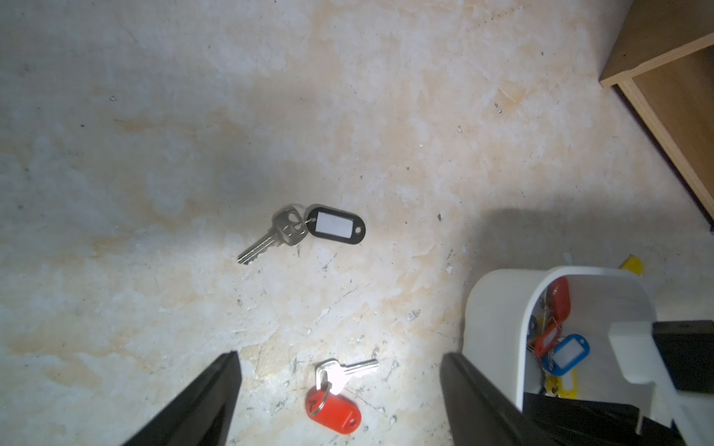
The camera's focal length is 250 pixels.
Operator: Teleop check — nudging the hand 0.9 inches forward, would it still be short of the red-tagged key @ [338, 415]? Answer yes or no.
Robot: Yes
Operator: If the end effector should aim straight at the red-tagged key @ [338, 415], what in-plane move is needed, in inches?
Robot: left by 0.3, down by 4.8
